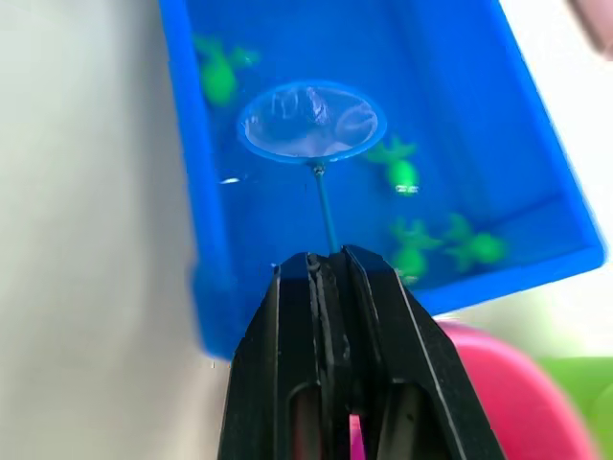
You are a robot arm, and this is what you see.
Prompt: How far does the spot at x=528, y=68 lie from the point of view of this shot? Reply in plain English.
Response: Close to 209 mm.

Prompt: quick q: the spot at x=569, y=442 farther from cam than the spot at x=562, y=242? Answer yes or no.
Response: no

Prompt: between the spot at x=429, y=125 and the spot at x=325, y=285 which is further from camera
Reply in plain English.
Response: It would be the spot at x=429, y=125.

Prompt: farther from camera: the spot at x=197, y=209 or the spot at x=552, y=275? Reply in plain English.
Response: That's the spot at x=552, y=275.

